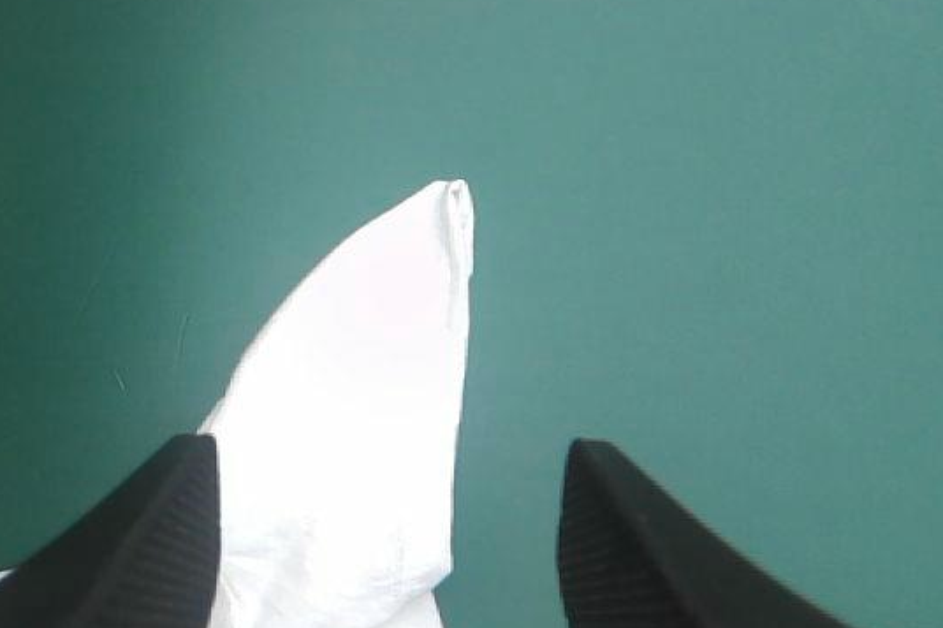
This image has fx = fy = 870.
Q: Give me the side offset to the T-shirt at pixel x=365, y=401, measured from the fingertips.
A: left: 0.9 cm
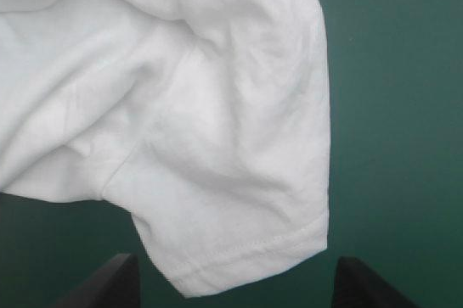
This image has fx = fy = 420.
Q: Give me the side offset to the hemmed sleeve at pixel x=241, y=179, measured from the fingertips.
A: right: 0.3 cm
